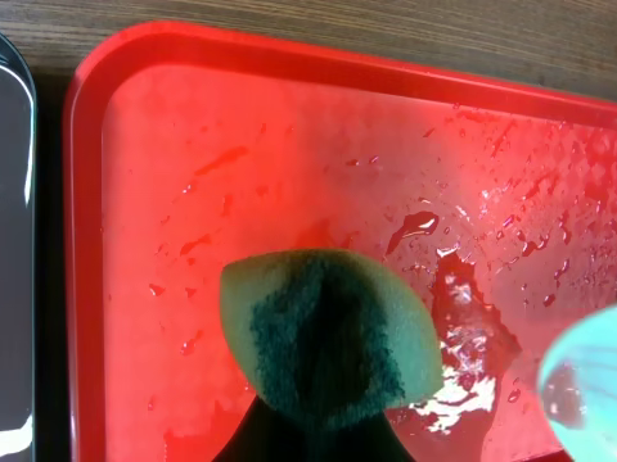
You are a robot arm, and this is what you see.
Judging by eye, the spot at x=36, y=64 is 7.1 inches from the camera.
The spot at x=557, y=166 is at a depth of 11.3 inches.
Comparing the spot at x=291, y=66 and the spot at x=510, y=93, the smaller distance from the camera belongs to the spot at x=291, y=66.
Given the spot at x=315, y=225 and the spot at x=66, y=252, the farther one from the lens is the spot at x=315, y=225.
Between the spot at x=291, y=66 and the spot at x=315, y=225, the distance is 3.3 inches.
The z-distance from the camera to the spot at x=3, y=426 is 7.8 inches.
